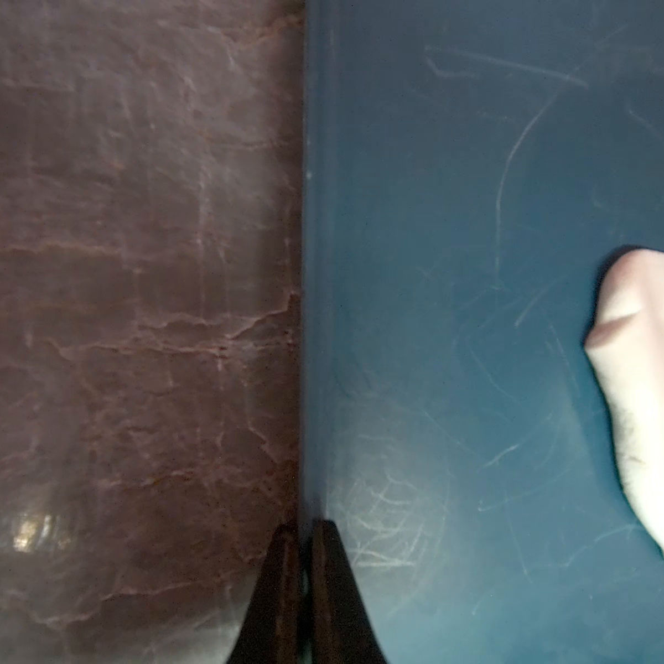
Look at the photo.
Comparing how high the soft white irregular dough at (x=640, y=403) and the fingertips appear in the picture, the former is higher.
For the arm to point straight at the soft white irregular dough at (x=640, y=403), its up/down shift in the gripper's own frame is 0.9 in up.
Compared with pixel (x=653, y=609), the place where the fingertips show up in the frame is higher.
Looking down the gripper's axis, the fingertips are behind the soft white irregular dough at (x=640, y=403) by 1.0 in.
